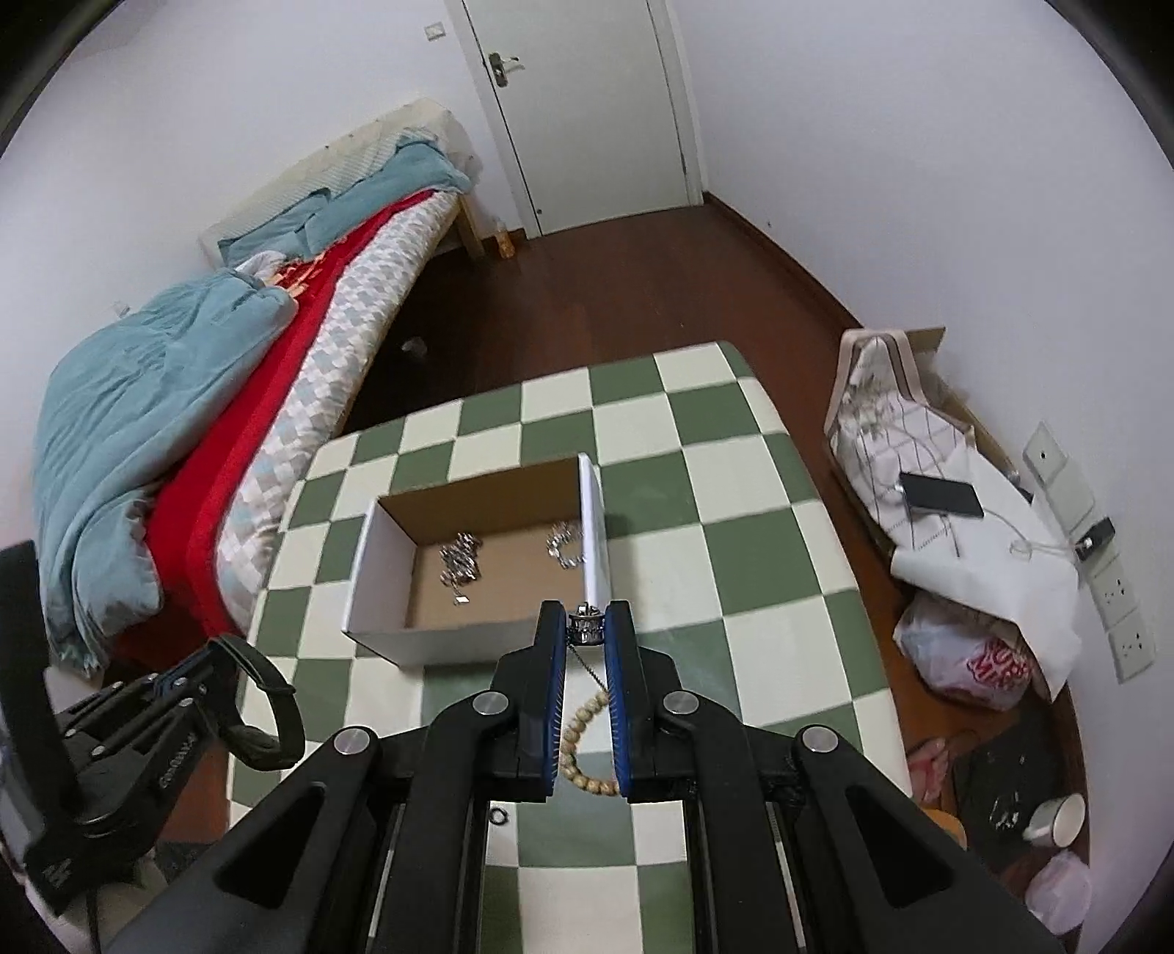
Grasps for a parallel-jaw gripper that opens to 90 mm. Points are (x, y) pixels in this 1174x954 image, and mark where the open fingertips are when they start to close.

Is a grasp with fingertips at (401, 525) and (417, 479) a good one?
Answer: No

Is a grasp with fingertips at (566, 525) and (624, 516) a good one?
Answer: Yes

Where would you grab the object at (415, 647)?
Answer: [[465, 674], [467, 613]]

